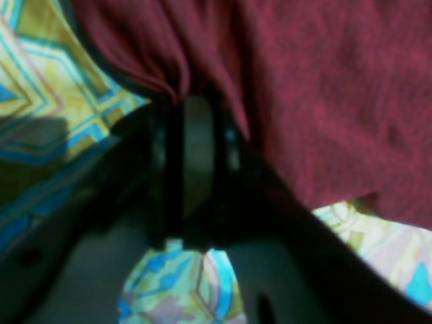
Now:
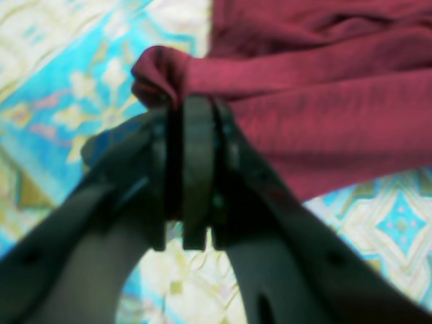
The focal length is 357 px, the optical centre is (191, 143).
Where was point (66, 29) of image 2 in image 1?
out of view
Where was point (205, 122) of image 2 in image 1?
on the gripper
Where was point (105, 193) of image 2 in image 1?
on the gripper
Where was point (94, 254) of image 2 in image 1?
on the gripper
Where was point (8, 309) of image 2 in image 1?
on the gripper
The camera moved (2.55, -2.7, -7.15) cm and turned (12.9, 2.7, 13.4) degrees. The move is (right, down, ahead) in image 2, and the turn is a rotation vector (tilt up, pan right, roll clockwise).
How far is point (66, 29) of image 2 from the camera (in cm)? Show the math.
Same point in image 1: out of view, so can't triangulate
Depth by eye ≈ 19.7 cm
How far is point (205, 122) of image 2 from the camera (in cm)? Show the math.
Same point in image 1: it moves with the camera, so can't triangulate
Depth by eye ≈ 9.9 cm
